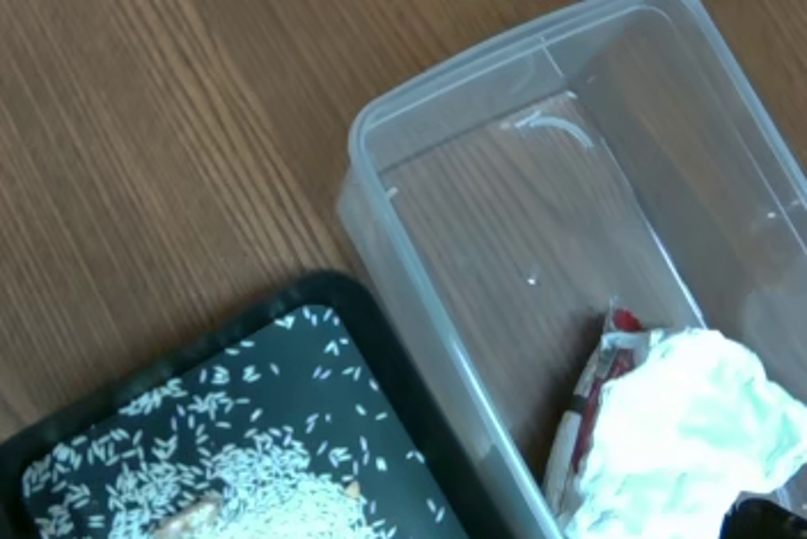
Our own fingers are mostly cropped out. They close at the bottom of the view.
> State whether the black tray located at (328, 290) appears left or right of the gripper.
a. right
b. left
b.
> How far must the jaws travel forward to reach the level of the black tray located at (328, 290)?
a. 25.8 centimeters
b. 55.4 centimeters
a.
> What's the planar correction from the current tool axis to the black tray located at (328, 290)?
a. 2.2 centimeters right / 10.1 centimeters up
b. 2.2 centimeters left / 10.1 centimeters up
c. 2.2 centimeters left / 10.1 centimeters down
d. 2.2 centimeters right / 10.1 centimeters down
c.
